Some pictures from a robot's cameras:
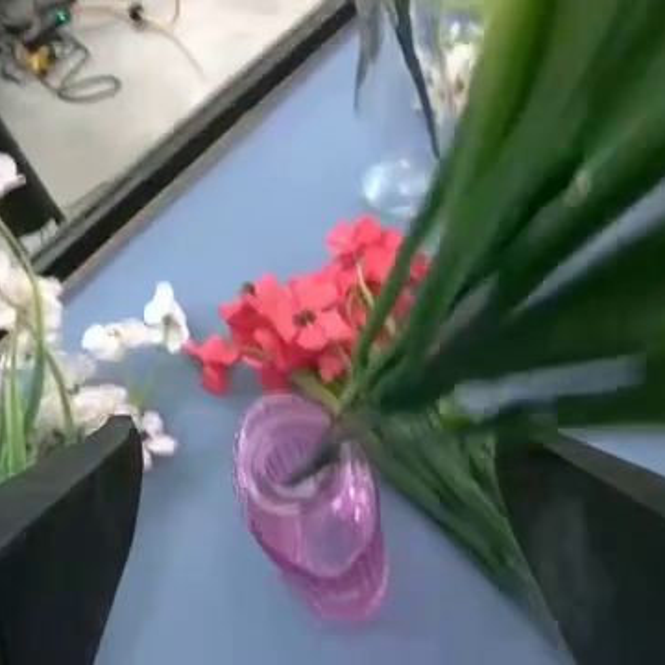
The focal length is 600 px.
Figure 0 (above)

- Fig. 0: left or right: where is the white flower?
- Left.
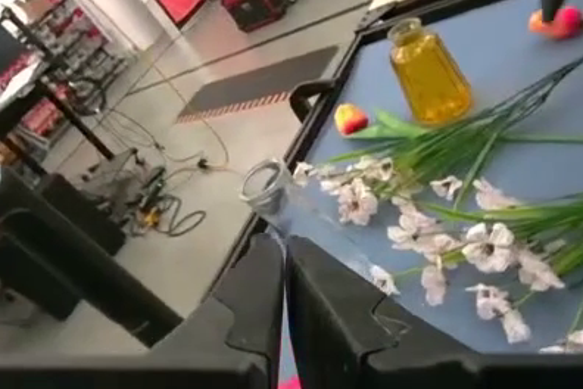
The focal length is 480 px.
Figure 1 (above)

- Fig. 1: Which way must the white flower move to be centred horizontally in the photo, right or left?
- Left.
